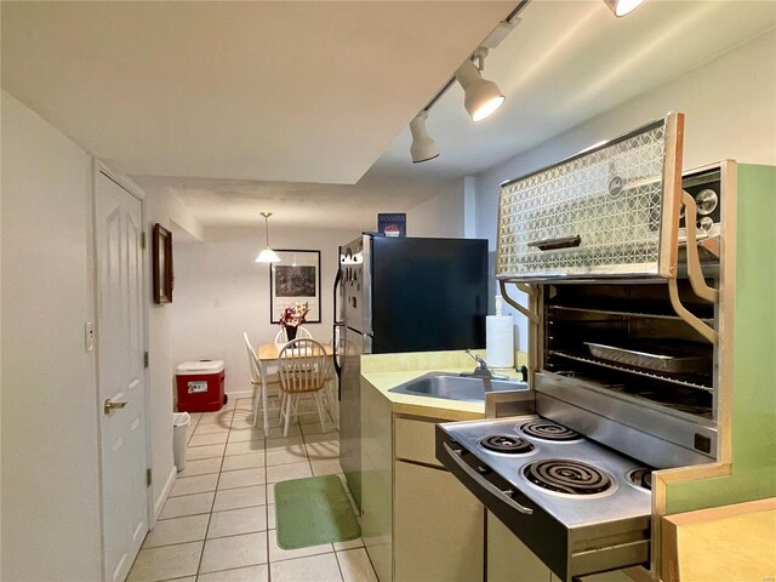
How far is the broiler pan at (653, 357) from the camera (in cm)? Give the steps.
Opposite edges: (589, 352), (706, 366)
Physical size ≈ 29.4 cm
Apparent size = √((706 - 589)² + (366 - 352)²) = 118 px
Focal length ≈ 410 px
Distance from the camera = focal length × physical size / apparent size = 410 × 29.4 / 118 = 102.2 cm
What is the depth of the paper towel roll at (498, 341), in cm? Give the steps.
Opposite edges: (500, 314), (500, 368)
Physical size ≈ 33.0 cm
Apparent size = 368 - 314 = 54 px
Distance from the camera = focal length × physical size / apparent size = 410 × 33.0 / 54 = 250.6 cm
